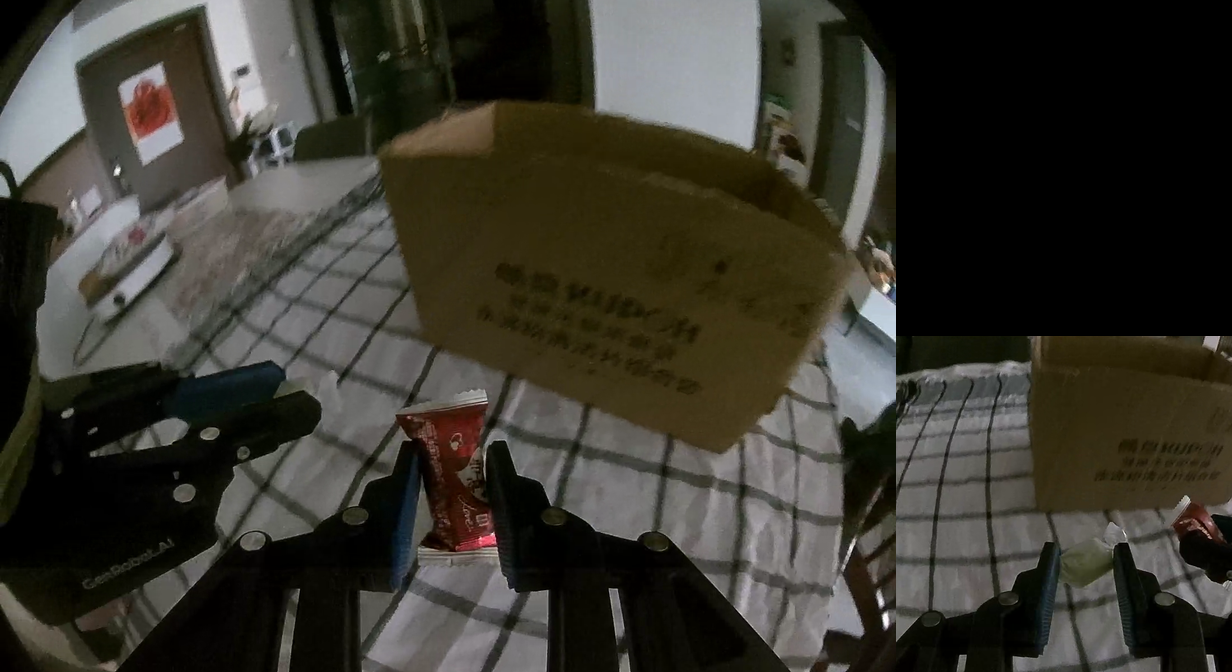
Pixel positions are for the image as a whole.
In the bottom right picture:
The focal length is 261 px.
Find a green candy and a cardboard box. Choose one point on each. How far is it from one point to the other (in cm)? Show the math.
Green candy: pixel (1084, 567), depth: about 12.2 cm
Cardboard box: pixel (1144, 433), depth: about 19.7 cm
Offset in the image plane: about 9.2 cm
Depth offset = 19.7 - 12.2 = 7.5 cm
Straight-line distance = sqrt(offset in the image plane^2 + depth offset^2) = sqrt(9.2^2 + 7.5^2) = 11.9 cm
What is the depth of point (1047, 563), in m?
0.105
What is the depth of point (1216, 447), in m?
0.216
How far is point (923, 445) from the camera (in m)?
0.320
